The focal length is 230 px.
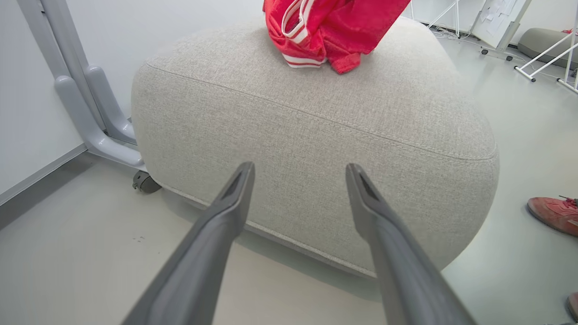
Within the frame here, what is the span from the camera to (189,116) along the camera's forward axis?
30.6cm

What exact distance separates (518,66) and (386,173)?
10.605 feet

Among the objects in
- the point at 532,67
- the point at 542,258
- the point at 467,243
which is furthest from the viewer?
the point at 532,67

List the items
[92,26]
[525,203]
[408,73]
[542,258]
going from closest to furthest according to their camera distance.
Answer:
[408,73], [92,26], [542,258], [525,203]

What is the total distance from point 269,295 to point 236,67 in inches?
15.07

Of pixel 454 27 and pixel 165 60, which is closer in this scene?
pixel 165 60

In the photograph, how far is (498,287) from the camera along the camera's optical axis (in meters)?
0.46

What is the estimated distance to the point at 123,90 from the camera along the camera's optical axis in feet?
1.93

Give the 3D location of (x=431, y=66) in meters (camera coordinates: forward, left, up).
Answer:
(0.363, -0.234, 0.158)

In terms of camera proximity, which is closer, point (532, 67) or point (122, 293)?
point (122, 293)

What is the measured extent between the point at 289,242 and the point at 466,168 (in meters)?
0.28

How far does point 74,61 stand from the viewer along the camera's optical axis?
45.8cm

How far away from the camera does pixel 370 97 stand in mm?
275

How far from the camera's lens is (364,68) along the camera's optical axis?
1.031ft

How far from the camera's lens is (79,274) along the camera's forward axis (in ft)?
1.29

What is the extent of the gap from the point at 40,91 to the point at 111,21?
220mm

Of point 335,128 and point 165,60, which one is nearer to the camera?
point 335,128

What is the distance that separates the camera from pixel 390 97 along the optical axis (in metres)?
0.28

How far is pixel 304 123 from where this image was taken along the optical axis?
26.8 cm

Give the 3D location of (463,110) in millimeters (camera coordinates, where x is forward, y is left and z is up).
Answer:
(279, -221, 65)

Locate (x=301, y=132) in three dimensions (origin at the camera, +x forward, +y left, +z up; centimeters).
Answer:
(26.9, -1.5, 3.5)

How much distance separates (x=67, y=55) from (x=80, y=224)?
348 millimetres

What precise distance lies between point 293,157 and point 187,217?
1.141ft
